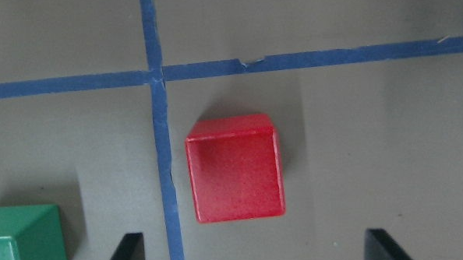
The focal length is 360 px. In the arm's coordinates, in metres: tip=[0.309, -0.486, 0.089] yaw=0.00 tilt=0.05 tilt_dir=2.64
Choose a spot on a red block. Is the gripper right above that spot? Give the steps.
Red block: at (233, 151)
Going straight down, the gripper lands at: (250, 209)
Gap right in the image: about -0.008 m
Gap up in the image: about 0.032 m
Image right, in the arm's axes = (cos(yaw), sin(yaw)) = (cos(0.00), sin(0.00)) = (1.000, 0.000)
Image up, in the arm's axes = (-sin(yaw), cos(yaw)) = (0.000, 1.000)
Move = gap right * image right + gap up * image up = -0.008 * (1.000, 0.000) + 0.032 * (0.000, 1.000) = (-0.008, 0.032) m
New position = tip + move = (0.309, -0.486) + (-0.008, 0.032) = (0.301, -0.454) m
Distance to move = sqrt((-0.008)^2 + 0.032^2) = 0.033 m
Lined up (within 0.02 m)? 0.033 >= 0.02, so no
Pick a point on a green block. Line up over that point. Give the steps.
Green block: at (19, 255)
Going straight down, the gripper lands at: (250, 209)
Gap right in the image: about -0.132 m
Gap up in the image: about -0.027 m
Image right, in the arm's axes = (cos(yaw), sin(yaw)) = (cos(0.00), sin(0.00)) = (1.000, 0.000)
Image up, in the arm's axes = (-sin(yaw), cos(yaw)) = (0.000, 1.000)
Move = gap right * image right + gap up * image up = -0.132 * (1.000, 0.000) + (-0.027) * (0.000, 1.000) = (-0.132, -0.027) m
New position = tip + move = (0.309, -0.486) + (-0.132, -0.027) = (0.177, -0.513) m
Distance to move = sqrt((-0.132)^2 + (-0.027)^2) = 0.135 m
Lined up before the move (within 0.02 m)? 0.135 >= 0.02, so no
